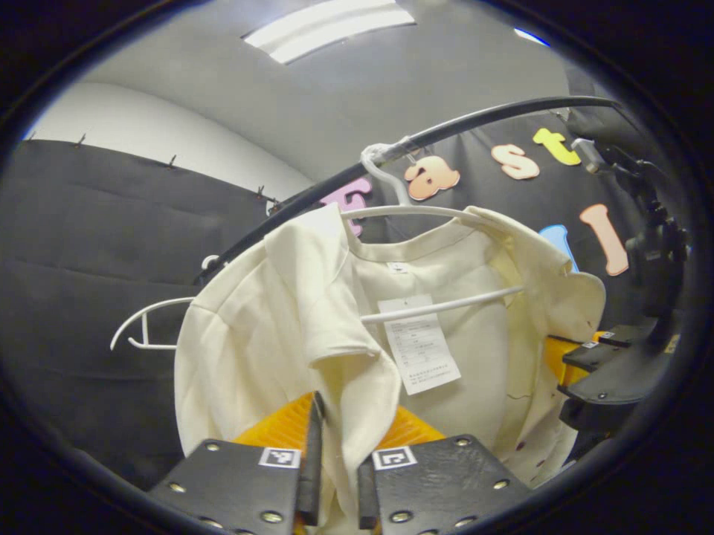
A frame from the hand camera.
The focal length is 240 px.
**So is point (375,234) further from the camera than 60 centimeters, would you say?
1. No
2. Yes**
2. Yes

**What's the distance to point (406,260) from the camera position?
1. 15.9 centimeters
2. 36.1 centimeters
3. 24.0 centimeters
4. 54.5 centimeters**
3. 24.0 centimeters

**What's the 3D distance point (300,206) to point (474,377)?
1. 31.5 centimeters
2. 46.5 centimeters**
1. 31.5 centimeters

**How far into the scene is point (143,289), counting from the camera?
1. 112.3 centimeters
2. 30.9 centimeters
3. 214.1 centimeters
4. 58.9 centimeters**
4. 58.9 centimeters

